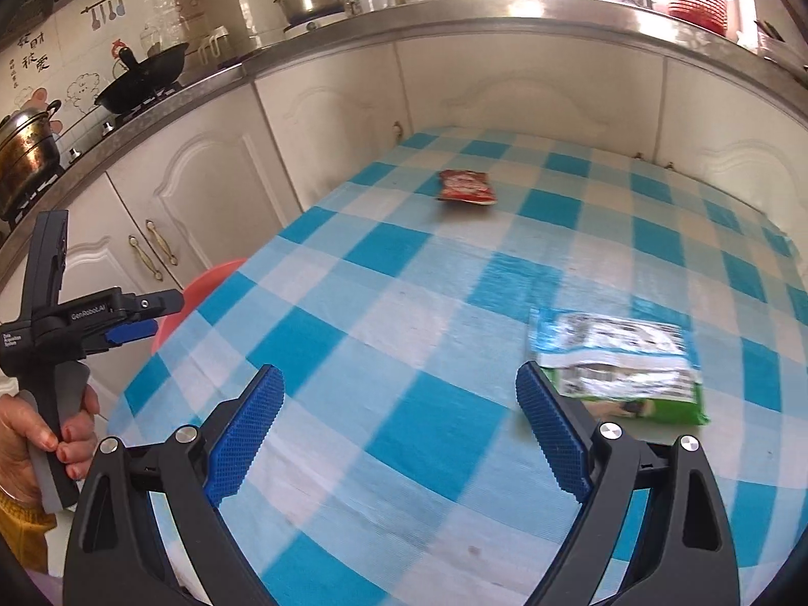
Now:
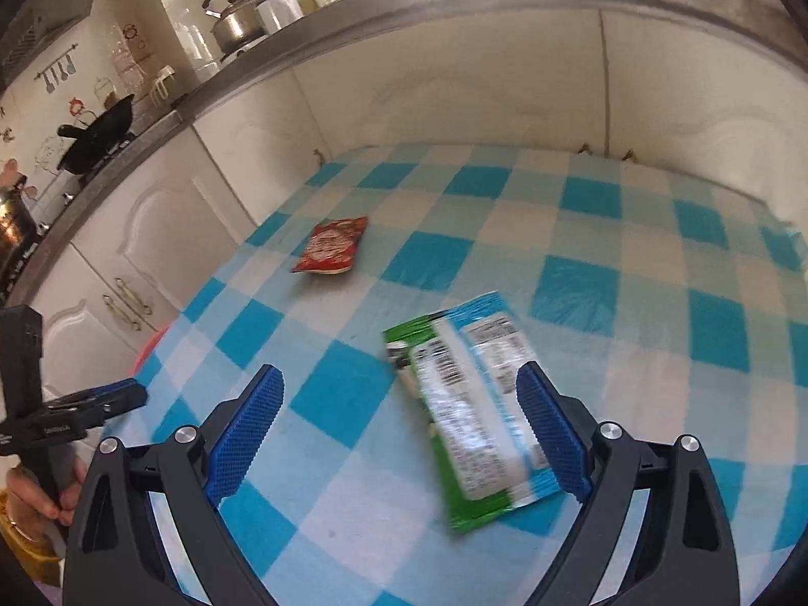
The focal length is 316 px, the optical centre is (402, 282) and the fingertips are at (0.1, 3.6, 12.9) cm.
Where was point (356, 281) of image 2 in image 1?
[497, 217]
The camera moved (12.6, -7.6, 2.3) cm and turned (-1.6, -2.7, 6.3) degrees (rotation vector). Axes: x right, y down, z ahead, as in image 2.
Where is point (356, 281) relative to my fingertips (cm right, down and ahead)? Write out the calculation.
Match in image 1: (497, 217)
Lens distortion: small
Corrected for the turn = (497, 217) rotated by (1.6, 2.7, -6.3) degrees = (506, 196)
Disparity in x = 506 - 356 = 150 px
Pixels from centre = 506 - 402 = 104 px
Depth = (focal length * move right - pixels from centre * move ahead) / disparity = (316 * 12.6 - 104 * 2.3) / 150 = (3981.6 - 239.2) / 150 = 3742.4 / 150 = 24.9 cm
Right of the camera = (x - centre x) * depth / focal length = (356 - 402) * 24.9 / 316 = -3.6 cm
Down from the camera = (y - centre y) * depth / focal length = (281 - 282) * 24.9 / 316 = -0.1 cm
From the fingertips = (right, down, depth) - fingertips = (-3.6, -0.1, 24.9) - (0.1, 3.6, 12.9) = (-3.7, -3.7, 12.0) cm
If I closed now, would that point be between the fingertips? no
